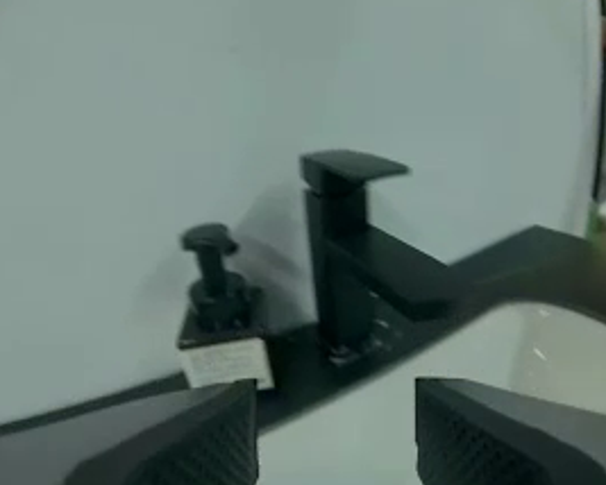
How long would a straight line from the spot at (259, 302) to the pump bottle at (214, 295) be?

about 0.046 m

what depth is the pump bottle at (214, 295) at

about 0.252 m

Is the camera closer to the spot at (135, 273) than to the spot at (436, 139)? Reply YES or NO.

YES

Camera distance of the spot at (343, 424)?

about 0.257 m

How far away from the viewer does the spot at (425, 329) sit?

about 0.316 m

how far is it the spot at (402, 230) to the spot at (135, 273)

about 0.275 m

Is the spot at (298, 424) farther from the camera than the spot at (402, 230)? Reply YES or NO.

NO

